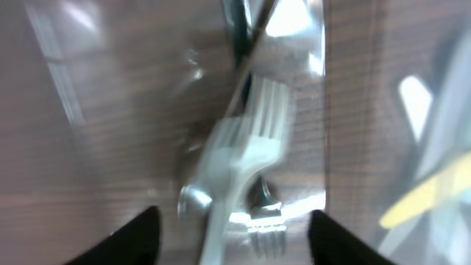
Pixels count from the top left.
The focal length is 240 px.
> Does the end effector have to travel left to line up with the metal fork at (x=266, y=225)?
no
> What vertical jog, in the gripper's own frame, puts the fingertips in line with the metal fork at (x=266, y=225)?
down 7.2 cm
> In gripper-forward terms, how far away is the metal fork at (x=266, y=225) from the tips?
6.3 cm
